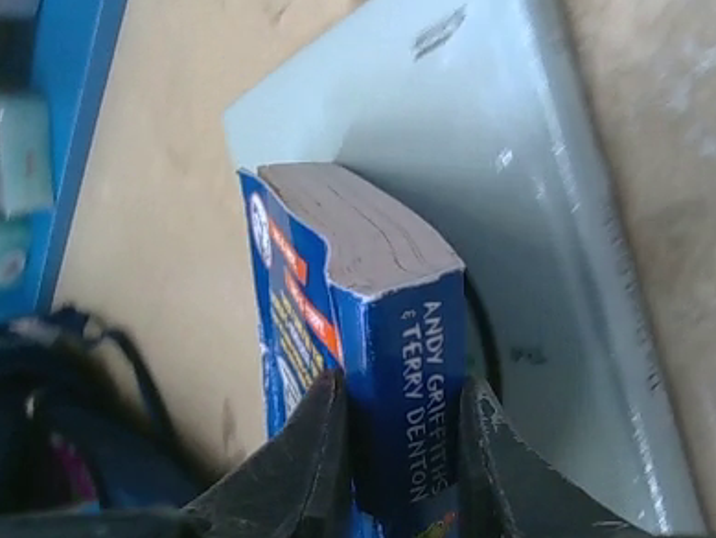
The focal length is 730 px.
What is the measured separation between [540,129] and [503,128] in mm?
11

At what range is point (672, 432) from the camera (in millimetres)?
188

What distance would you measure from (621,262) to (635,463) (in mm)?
54

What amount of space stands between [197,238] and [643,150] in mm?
246

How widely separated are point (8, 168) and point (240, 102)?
0.227 meters

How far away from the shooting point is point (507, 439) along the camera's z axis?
103 millimetres

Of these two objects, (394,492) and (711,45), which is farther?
(711,45)

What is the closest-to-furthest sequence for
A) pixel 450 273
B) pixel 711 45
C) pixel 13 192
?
pixel 450 273 → pixel 711 45 → pixel 13 192

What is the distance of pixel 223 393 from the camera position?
394mm

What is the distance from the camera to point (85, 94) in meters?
0.415

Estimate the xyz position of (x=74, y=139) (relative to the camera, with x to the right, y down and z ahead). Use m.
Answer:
(-0.164, -0.075, 0.437)

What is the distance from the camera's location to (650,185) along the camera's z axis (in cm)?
19.0

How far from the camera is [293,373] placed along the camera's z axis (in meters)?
0.191

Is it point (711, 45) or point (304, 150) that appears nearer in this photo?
point (711, 45)

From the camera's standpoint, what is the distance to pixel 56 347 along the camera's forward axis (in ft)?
1.732

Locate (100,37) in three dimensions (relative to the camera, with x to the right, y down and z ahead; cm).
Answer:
(-13.2, -11.8, 38.8)

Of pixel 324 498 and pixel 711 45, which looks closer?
pixel 324 498

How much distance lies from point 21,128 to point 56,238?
0.088m

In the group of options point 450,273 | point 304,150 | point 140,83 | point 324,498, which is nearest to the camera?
point 324,498

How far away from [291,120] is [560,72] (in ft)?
0.355

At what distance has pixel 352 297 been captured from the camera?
123 mm

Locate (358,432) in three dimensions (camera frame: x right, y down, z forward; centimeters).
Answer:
(0.0, 2.5, 10.8)

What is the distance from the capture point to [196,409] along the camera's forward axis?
42.4cm
